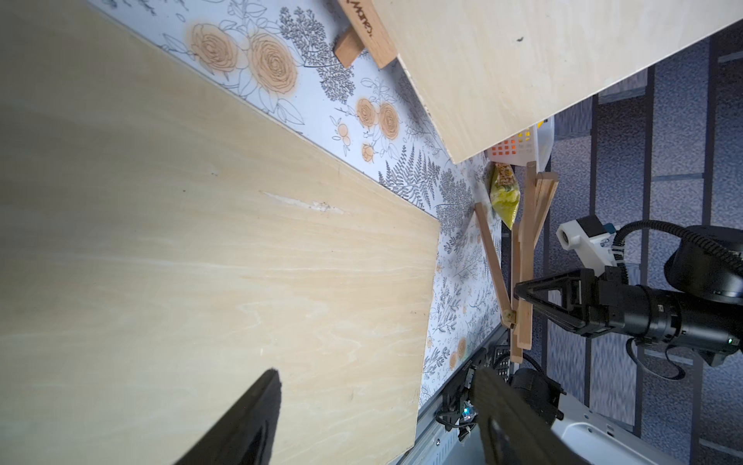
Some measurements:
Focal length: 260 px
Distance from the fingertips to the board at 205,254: 0.129 m.
